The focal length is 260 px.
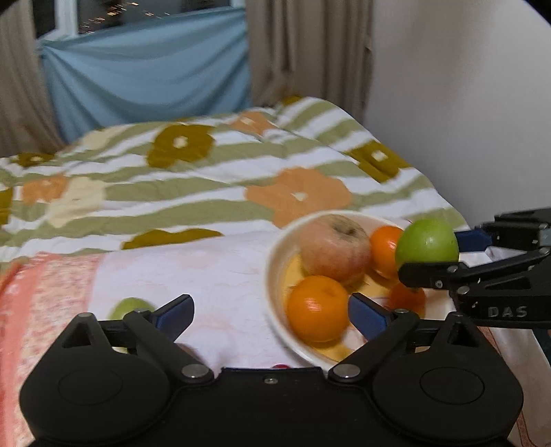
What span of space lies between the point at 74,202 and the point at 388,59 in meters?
1.419

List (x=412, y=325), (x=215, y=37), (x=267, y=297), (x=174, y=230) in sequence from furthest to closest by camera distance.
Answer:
(x=215, y=37), (x=174, y=230), (x=267, y=297), (x=412, y=325)

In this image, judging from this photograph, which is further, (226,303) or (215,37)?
(215,37)

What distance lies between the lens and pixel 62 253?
52.8 centimetres

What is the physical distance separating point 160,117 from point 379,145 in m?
1.109

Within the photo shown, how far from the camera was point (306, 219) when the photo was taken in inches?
11.46

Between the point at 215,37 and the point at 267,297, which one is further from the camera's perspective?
the point at 215,37

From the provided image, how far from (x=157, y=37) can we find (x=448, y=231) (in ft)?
4.707

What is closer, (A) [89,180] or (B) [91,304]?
(B) [91,304]

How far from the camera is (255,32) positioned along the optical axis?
33.93 inches

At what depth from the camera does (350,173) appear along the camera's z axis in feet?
2.355

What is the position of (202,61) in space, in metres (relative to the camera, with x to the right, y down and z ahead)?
(-0.352, -0.921, 1.055)

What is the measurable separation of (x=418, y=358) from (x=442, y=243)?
0.128 metres

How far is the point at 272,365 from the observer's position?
0.207 metres

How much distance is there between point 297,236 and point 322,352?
5.10 inches

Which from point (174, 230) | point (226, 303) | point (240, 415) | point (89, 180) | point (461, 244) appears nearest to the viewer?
point (240, 415)

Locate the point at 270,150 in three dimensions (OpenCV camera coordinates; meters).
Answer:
(-0.001, -0.277, 0.763)

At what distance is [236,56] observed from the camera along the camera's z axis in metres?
1.081

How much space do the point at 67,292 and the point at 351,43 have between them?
4.745 feet

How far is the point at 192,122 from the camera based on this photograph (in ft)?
2.986

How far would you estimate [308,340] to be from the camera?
204 mm

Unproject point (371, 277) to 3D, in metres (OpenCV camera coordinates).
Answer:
(0.111, 0.041, 0.267)

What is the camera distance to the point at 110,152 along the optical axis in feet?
2.723
